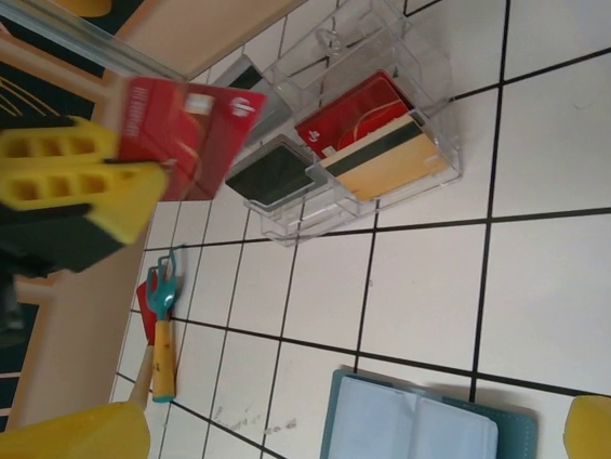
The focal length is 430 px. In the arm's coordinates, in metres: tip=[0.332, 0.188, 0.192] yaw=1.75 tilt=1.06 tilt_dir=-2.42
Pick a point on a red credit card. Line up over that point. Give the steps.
Red credit card: pixel (375, 102)
Spot straight below the gripper: (596, 425)
Error right in the image: about -0.072 m
Error up in the image: about 0.206 m
Image right, in the arm's axes = (cos(yaw), sin(yaw)) = (cos(1.75), sin(1.75)) = (-0.178, 0.984)
Image up, in the arm's axes = (-sin(yaw), cos(yaw)) = (-0.984, -0.178)
Move = error right * image right + error up * image up = -0.072 * (-0.178, 0.984) + 0.206 * (-0.984, -0.178) = (-0.190, -0.108) m
New position = tip + move = (0.332, 0.188) + (-0.190, -0.108) = (0.142, 0.080) m
Distance to move = sqrt((-0.190)^2 + (-0.108)^2) = 0.219 m
Lined up before the move (within 0.02 m)? 0.219 >= 0.02, so no
